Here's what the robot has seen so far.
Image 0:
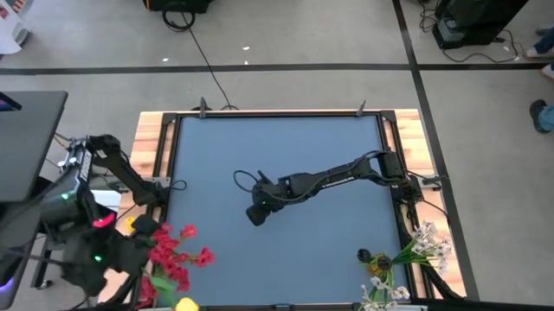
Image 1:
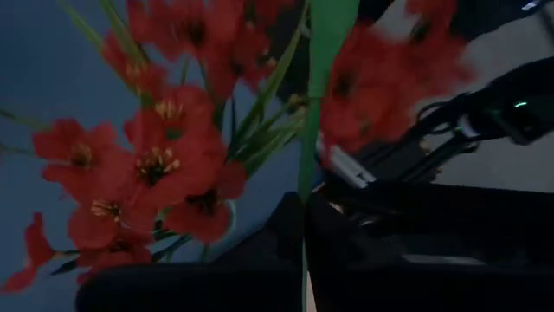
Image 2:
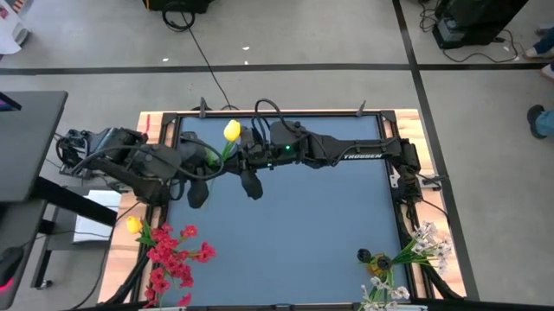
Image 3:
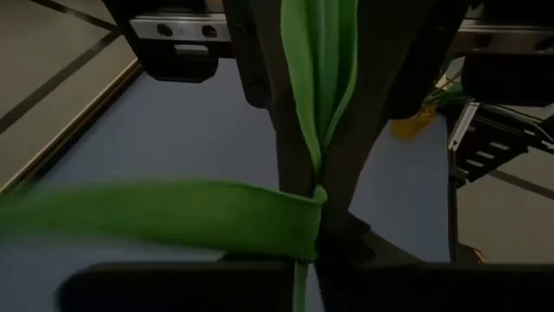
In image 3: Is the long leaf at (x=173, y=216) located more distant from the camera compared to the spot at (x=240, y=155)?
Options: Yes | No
No
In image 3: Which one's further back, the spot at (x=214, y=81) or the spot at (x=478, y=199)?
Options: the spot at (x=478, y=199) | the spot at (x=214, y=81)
the spot at (x=478, y=199)
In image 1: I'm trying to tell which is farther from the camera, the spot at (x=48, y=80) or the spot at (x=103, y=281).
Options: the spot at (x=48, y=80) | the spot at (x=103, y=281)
the spot at (x=48, y=80)
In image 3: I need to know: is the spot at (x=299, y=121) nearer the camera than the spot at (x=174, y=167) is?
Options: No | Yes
Yes
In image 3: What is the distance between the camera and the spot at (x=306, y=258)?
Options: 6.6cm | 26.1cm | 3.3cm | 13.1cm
6.6cm
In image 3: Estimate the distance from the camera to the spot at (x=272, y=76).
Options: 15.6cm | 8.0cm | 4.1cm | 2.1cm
8.0cm
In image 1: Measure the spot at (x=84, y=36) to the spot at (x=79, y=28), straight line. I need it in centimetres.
1.3cm
